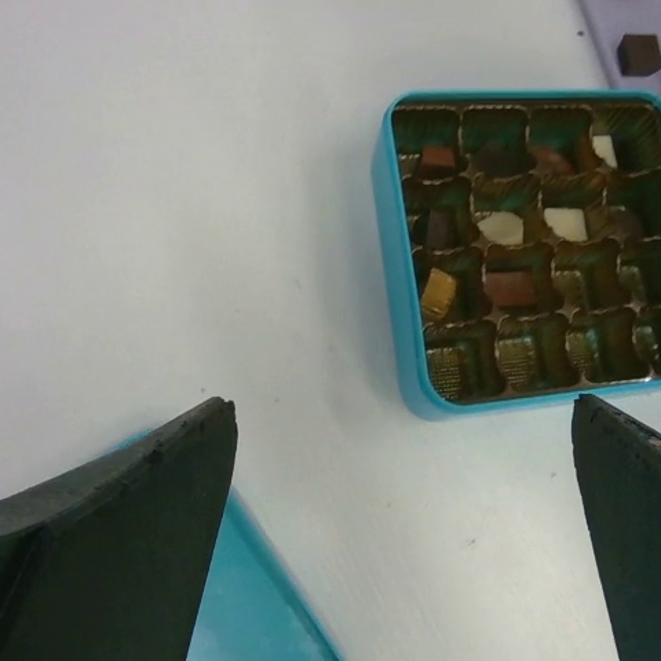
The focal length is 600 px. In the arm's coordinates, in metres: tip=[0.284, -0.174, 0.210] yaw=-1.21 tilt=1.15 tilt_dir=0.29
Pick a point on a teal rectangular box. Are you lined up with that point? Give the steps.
Teal rectangular box: at (540, 221)
Spot straight below the gripper: (352, 453)
Offset right in the picture: about 0.107 m
Offset up in the picture: about 0.134 m
Picture right, in the arm's axes = (cos(yaw), sin(yaw)) = (cos(-1.21), sin(-1.21)) = (0.353, -0.936)
Picture up, in the arm's axes = (-sin(yaw), cos(yaw)) = (0.936, 0.353)
Move = offset right * picture right + offset up * picture up = 0.107 * (0.353, -0.936) + 0.134 * (0.936, 0.353) = (0.163, -0.053) m
Goal = tip + move = (0.284, -0.174) + (0.163, -0.053) = (0.447, -0.227) m
Distance to move = sqrt(0.163^2 + (-0.053)^2) = 0.171 m
Lined up (within 0.02 m)? 0.171 >= 0.02, so no
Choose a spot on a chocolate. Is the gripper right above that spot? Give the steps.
Chocolate: at (638, 54)
Spot straight below the gripper: (352, 453)
Offset right in the picture: about 0.197 m
Offset up in the picture: about 0.277 m
Picture right, in the arm's axes = (cos(yaw), sin(yaw)) = (cos(-1.21), sin(-1.21)) = (0.353, -0.936)
Picture up, in the arm's axes = (-sin(yaw), cos(yaw)) = (0.936, 0.353)
Move = offset right * picture right + offset up * picture up = 0.197 * (0.353, -0.936) + 0.277 * (0.936, 0.353) = (0.329, -0.087) m
Goal = tip + move = (0.284, -0.174) + (0.329, -0.087) = (0.613, -0.261) m
Distance to move = sqrt(0.329^2 + (-0.087)^2) = 0.340 m
Lined up (within 0.02 m)? 0.340 >= 0.02, so no
